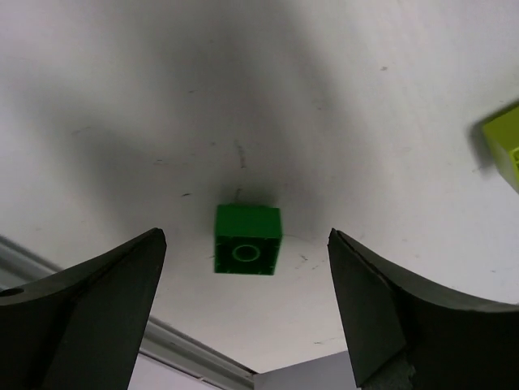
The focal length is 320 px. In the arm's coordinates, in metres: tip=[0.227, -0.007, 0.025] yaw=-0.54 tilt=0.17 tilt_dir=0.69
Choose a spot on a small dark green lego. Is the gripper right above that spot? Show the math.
Small dark green lego: pixel (247, 231)
Going straight down, the gripper lands at: (246, 234)
Offset right in the image ≈ 0.001 m
Offset up in the image ≈ 0.003 m
Image right, in the arm's axes = (cos(yaw), sin(yaw)) = (cos(-0.54), sin(-0.54)) = (0.858, -0.514)
Image up, in the arm's axes = (-sin(yaw), cos(yaw)) = (0.514, 0.858)
Move = offset right × image right + offset up × image up = 0.001 × (0.858, -0.514) + 0.003 × (0.514, 0.858) = (0.002, 0.002) m
Target = tip + move = (0.227, -0.007) + (0.002, 0.002) = (0.229, -0.005) m
Distance to move = √(0.002² + 0.002²) = 0.003 m
Lined up (within 0.02 m)? 0.003 < 0.02, so yes
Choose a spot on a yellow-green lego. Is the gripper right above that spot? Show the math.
Yellow-green lego: pixel (501, 129)
Going straight down, the gripper lands at: (246, 234)
Offset right in the image ≈ 0.103 m
Offset up in the image ≈ 0.050 m
Image right, in the arm's axes = (cos(yaw), sin(yaw)) = (cos(-0.54), sin(-0.54)) = (0.858, -0.514)
Image up, in the arm's axes = (-sin(yaw), cos(yaw)) = (0.514, 0.858)
Move = offset right × image right + offset up × image up = 0.103 × (0.858, -0.514) + 0.050 × (0.514, 0.858) = (0.114, -0.010) m
Target = tip + move = (0.227, -0.007) + (0.114, -0.010) = (0.341, -0.017) m
Distance to move = √(0.114² + (-0.010)²) = 0.114 m
Lined up (within 0.02 m)? 0.114 ≥ 0.02, so no
